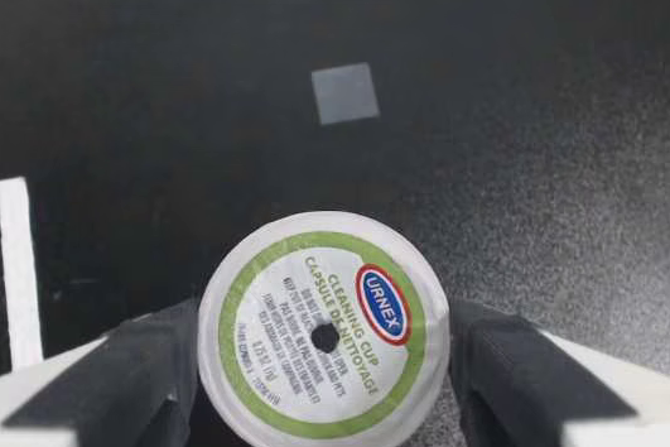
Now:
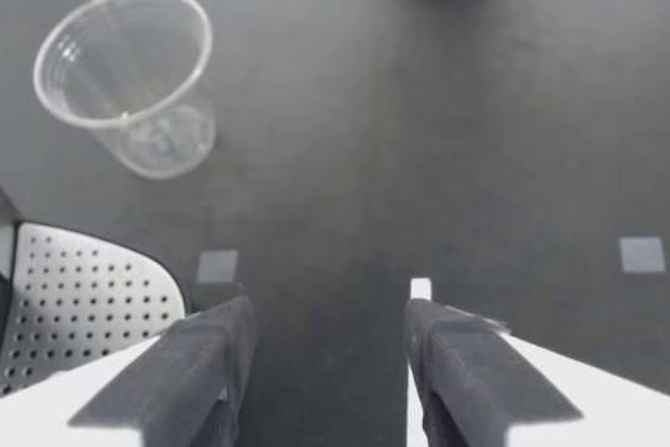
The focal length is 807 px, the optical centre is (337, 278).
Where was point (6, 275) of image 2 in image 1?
out of view
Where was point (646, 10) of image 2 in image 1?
out of view
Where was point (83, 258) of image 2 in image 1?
out of view
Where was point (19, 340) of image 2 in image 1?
out of view
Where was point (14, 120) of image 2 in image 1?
out of view
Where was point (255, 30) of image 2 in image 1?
out of view
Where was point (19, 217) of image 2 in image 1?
out of view
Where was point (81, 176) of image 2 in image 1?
out of view
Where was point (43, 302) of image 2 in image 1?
out of view
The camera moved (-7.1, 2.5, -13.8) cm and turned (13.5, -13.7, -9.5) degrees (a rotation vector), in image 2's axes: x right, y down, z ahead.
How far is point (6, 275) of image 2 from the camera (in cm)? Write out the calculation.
Same point in image 1: out of view, so can't triangulate
Depth by eye: about 39.9 cm
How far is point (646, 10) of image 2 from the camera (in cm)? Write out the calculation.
Same point in image 1: out of view, so can't triangulate
Depth by eye: about 45.6 cm
